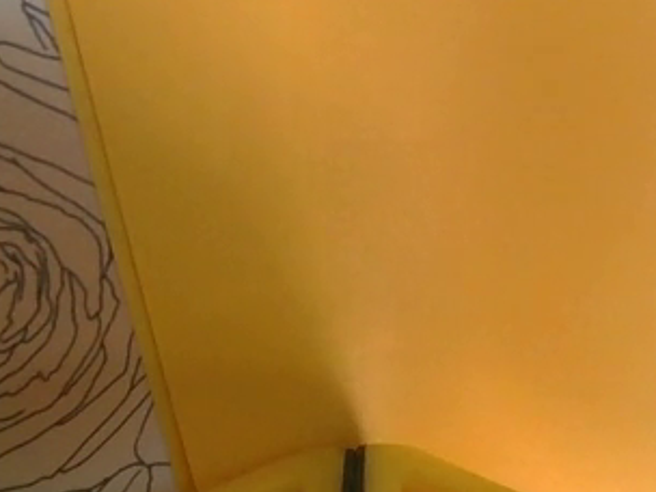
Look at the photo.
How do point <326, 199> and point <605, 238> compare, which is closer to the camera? point <326, 199>
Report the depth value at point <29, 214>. 6.9 centimetres
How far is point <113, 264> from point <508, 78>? 4.6 centimetres
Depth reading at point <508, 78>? 9.1 centimetres
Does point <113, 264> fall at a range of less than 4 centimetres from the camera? nope
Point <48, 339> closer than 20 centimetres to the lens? yep
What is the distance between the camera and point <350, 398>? 9.1 centimetres
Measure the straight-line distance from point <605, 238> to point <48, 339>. 6.7 centimetres
